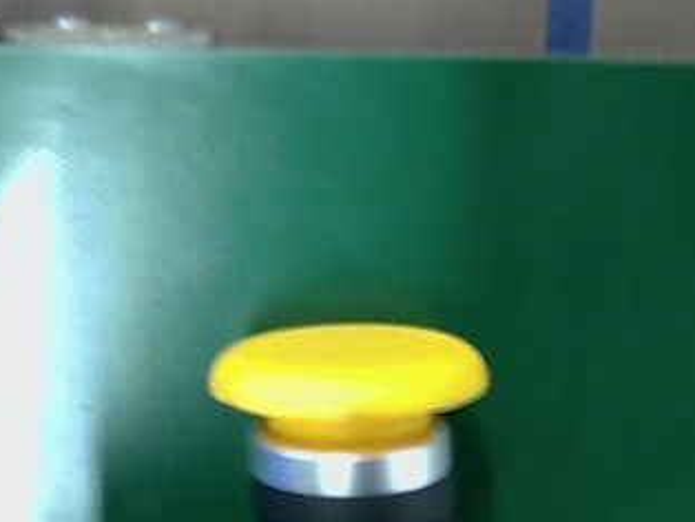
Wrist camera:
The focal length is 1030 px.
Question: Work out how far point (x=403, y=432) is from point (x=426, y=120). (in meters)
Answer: 0.050 meters

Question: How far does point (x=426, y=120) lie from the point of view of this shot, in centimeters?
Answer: 16.6 centimeters

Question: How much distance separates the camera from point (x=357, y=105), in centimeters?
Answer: 16.5 centimeters

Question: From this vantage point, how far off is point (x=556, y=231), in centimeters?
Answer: 16.9 centimeters

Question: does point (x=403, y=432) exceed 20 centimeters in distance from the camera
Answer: no

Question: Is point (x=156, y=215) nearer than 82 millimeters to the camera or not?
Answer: no

